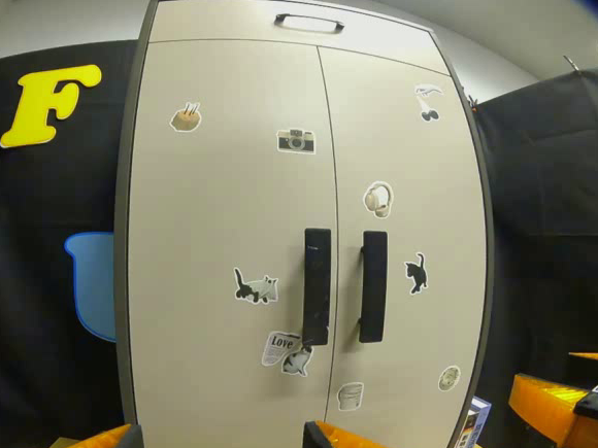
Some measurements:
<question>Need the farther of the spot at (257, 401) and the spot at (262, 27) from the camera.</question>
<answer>spot at (262, 27)</answer>
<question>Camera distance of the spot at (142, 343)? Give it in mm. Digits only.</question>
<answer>330</answer>
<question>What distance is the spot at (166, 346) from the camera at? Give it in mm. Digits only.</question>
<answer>337</answer>
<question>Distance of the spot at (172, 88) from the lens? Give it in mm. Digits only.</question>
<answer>386</answer>
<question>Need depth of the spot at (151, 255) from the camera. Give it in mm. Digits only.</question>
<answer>346</answer>
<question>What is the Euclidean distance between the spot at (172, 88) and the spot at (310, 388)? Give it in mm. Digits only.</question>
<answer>484</answer>
